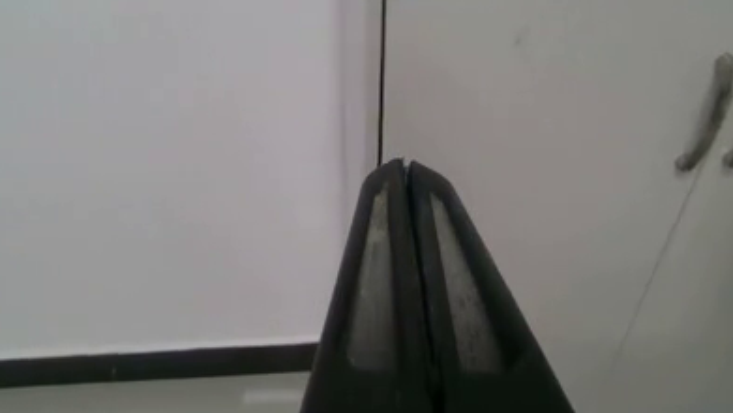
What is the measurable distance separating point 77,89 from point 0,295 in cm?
31.9

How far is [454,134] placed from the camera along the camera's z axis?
1.177 feet

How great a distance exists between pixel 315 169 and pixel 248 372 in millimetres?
353

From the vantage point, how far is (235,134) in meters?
0.62

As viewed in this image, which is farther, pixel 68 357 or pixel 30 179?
pixel 68 357

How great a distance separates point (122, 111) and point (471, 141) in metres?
0.39

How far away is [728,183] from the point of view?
0.41 meters

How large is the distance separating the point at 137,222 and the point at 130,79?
17.6 cm

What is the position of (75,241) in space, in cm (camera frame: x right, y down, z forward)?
(-33.3, 4.0, 69.3)

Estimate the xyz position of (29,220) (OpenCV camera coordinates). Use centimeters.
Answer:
(-37.3, 1.5, 66.8)

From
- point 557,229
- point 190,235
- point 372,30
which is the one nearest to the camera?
point 372,30

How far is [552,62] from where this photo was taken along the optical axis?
1.108ft

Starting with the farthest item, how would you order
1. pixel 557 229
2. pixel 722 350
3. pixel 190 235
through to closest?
pixel 190 235
pixel 722 350
pixel 557 229

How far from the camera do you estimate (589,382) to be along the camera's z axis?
1.844 ft

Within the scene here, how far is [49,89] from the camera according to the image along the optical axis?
57.8 cm

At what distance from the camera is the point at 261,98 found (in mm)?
602

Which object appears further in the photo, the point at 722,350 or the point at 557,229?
the point at 722,350

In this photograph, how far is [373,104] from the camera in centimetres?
33.6

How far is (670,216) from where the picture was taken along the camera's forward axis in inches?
16.93

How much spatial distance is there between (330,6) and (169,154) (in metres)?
0.23

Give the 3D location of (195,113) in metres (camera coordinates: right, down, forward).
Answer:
(-0.170, -0.092, 0.606)

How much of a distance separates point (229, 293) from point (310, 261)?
0.11 meters
